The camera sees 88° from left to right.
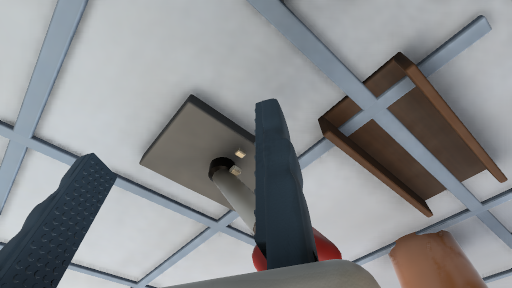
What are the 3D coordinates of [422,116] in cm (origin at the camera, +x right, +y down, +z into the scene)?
(16.1, -2.7, 25.5)

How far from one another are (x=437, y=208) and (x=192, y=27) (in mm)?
374

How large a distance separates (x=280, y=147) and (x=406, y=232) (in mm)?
387

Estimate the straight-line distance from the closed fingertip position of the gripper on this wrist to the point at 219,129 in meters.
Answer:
0.119

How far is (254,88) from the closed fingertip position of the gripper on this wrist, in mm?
109

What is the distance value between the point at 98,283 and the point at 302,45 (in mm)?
546

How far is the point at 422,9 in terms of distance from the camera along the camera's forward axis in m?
0.198

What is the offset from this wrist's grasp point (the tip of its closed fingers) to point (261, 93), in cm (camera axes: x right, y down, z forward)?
(0.3, -3.4, 10.5)

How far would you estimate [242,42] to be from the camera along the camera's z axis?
212 mm

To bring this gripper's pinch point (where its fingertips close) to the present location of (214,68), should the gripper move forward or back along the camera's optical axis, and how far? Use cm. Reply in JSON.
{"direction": "forward", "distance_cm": 9.0}

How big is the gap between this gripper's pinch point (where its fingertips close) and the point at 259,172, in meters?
0.050

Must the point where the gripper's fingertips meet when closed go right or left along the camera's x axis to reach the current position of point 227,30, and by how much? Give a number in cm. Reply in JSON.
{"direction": "left", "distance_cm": 2.5}

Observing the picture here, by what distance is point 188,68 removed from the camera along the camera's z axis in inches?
8.88

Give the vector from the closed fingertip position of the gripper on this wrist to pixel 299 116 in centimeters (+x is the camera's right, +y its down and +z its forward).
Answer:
(4.0, -1.5, 12.2)

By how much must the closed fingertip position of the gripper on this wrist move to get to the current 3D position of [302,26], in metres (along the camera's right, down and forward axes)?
(0.033, -0.076, 0.063)

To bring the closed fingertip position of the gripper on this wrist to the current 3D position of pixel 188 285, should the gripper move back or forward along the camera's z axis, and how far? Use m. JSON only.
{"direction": "back", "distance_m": 0.077}

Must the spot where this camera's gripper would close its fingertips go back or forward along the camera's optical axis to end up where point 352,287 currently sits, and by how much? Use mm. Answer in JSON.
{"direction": "back", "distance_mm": 90}

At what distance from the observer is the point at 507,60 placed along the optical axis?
0.224m

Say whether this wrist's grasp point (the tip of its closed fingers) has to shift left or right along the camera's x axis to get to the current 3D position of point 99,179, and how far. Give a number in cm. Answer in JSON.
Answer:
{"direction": "left", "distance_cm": 9.1}

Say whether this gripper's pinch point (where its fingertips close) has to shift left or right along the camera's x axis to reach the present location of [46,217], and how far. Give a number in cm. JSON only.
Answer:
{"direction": "left", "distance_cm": 9.4}
